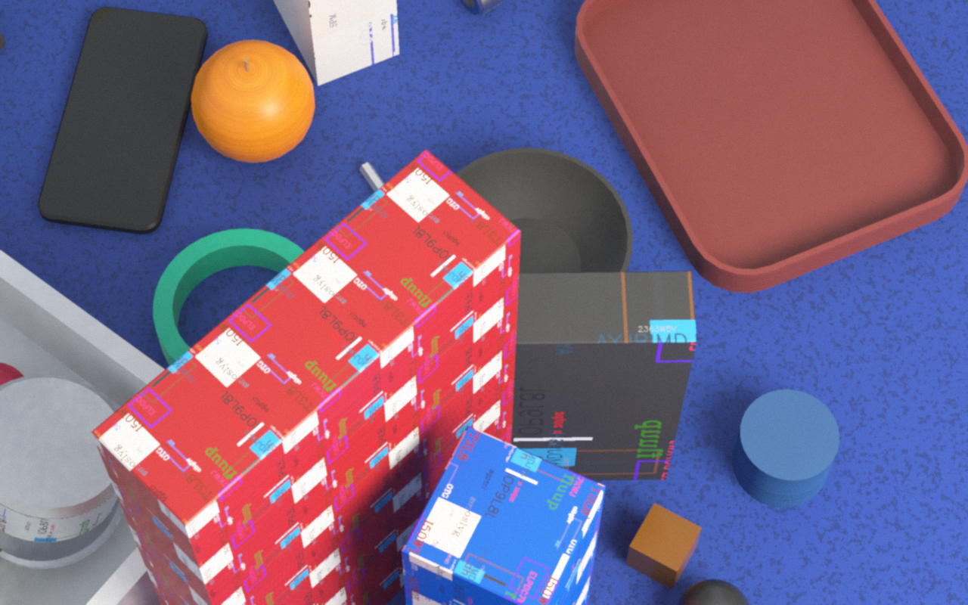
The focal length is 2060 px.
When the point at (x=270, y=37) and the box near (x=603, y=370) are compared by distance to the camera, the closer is the box near (x=603, y=370).
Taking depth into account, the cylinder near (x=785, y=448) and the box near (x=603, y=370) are 14.7 centimetres apart.
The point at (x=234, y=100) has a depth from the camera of 117.6 centimetres.
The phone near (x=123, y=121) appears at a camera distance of 123.2 centimetres.
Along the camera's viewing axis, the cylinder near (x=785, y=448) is 110.4 centimetres out.
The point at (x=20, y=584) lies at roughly 110.4 centimetres from the camera.
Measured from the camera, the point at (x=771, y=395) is 111.9 centimetres away.
